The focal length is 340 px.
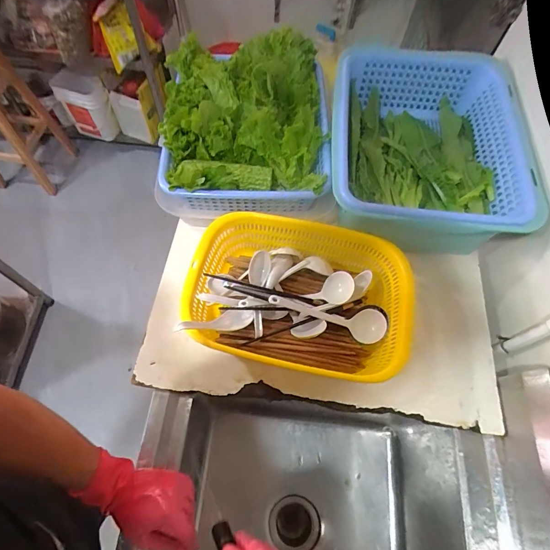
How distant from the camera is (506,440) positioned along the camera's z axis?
57.6cm

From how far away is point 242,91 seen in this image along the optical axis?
735mm

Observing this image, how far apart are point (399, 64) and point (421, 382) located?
65.2 cm

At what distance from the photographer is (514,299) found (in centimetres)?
65.3

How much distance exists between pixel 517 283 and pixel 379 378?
35.5cm

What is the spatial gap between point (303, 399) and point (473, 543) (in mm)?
329

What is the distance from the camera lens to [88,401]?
1.200 meters

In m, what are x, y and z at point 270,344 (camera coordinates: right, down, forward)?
(-0.008, 0.119, 0.582)

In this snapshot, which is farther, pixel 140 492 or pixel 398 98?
pixel 398 98

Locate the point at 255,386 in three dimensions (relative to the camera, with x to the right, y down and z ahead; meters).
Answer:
(-0.034, 0.192, 0.580)

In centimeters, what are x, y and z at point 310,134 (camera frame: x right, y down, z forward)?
(7.1, -28.0, 69.8)

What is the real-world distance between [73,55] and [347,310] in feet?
5.650

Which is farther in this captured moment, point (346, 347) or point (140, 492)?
point (346, 347)

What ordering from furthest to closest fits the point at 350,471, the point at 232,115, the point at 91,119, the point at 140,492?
the point at 91,119
the point at 350,471
the point at 232,115
the point at 140,492

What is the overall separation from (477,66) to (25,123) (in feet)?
6.483

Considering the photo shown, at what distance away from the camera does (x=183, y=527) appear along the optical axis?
0.457 meters

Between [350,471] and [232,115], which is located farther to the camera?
[350,471]

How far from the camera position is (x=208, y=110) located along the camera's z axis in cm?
68.0

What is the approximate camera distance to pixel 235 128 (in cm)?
69.7

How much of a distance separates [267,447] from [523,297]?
2.016 ft

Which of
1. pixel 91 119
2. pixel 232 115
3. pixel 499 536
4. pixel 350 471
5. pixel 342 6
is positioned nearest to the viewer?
pixel 499 536

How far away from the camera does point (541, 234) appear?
0.603m

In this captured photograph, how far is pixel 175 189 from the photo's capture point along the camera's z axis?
619mm
